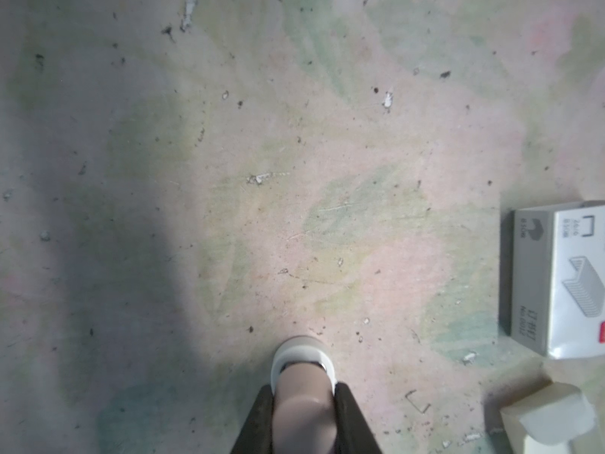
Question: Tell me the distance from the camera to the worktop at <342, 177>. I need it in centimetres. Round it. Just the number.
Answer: 10

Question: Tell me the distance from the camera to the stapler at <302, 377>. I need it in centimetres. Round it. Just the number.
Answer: 8

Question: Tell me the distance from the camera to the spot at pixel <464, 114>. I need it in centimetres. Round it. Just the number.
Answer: 10

